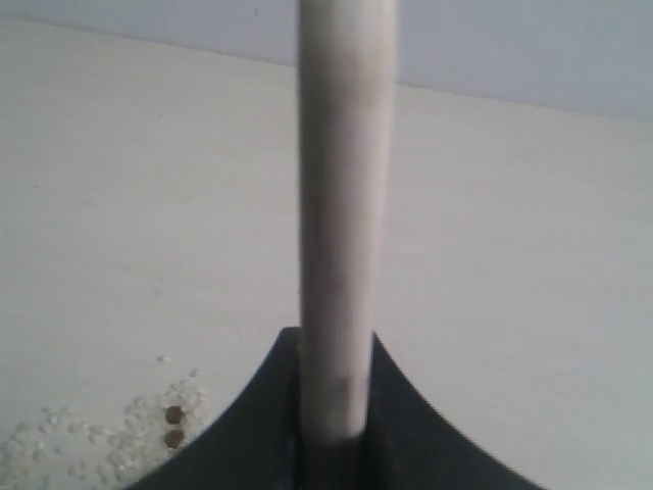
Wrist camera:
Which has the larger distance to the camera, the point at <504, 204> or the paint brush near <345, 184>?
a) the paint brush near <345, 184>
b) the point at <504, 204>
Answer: b
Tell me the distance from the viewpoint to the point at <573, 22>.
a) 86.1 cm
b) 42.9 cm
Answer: b
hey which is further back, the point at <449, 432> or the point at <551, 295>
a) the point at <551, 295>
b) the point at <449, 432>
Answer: a
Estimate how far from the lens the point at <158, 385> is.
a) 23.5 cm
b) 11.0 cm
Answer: a
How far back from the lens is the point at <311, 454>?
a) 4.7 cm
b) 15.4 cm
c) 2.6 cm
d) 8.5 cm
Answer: d
